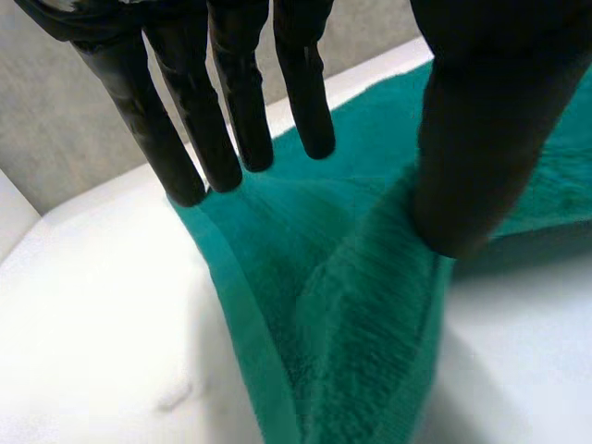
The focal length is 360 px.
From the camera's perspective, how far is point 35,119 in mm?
590

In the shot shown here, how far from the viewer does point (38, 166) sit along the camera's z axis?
61.8 cm

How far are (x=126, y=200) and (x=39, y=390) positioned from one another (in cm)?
31.9

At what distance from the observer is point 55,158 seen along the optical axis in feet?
2.038

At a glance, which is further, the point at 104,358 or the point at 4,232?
the point at 4,232

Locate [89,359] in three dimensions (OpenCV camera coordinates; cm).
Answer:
(-13.7, 8.9, 23.8)

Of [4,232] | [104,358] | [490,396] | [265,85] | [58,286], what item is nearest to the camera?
[490,396]

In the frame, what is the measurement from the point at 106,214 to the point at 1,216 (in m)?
0.189

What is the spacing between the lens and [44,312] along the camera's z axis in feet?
1.032

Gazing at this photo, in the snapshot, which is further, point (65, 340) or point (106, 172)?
point (106, 172)

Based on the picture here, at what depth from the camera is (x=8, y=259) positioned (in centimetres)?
48.6

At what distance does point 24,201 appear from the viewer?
1.992 ft

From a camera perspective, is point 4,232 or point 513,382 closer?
point 513,382

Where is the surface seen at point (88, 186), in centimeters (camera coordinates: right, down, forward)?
(-37.7, -7.0, 65.2)

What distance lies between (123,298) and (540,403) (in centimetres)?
27.3

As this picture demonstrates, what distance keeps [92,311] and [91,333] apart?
1.15 inches

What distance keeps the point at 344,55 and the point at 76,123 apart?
0.495 meters

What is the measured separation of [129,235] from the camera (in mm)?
389

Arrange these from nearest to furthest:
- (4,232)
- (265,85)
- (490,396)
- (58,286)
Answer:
(490,396)
(58,286)
(4,232)
(265,85)

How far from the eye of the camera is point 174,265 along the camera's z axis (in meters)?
0.297

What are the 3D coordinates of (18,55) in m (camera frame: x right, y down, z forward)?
(-0.426, -0.260, 0.550)

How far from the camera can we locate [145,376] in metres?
0.207

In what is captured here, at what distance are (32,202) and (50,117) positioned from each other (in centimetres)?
15.2
